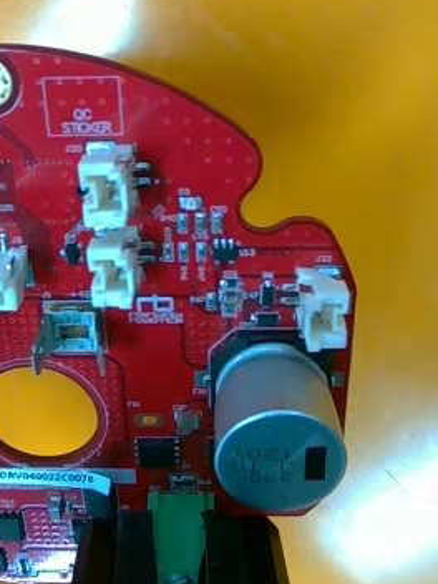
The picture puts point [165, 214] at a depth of 0.087 m.
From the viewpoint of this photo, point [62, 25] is 0.123 m away.
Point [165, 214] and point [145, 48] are 0.053 m apart.
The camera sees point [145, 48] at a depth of 0.124 m.
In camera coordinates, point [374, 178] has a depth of 0.132 m.
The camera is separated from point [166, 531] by 0.103 m.
